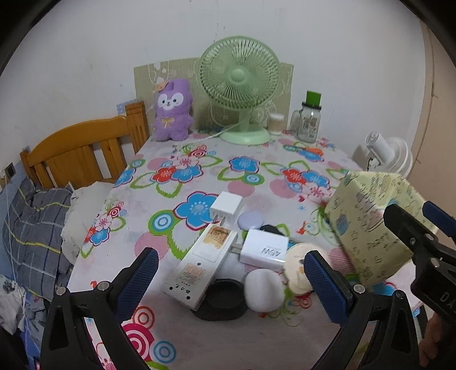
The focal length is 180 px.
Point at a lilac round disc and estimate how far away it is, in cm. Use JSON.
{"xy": [249, 220], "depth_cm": 27.2}
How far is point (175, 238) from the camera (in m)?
0.249
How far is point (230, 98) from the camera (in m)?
0.398
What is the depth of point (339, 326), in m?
0.139
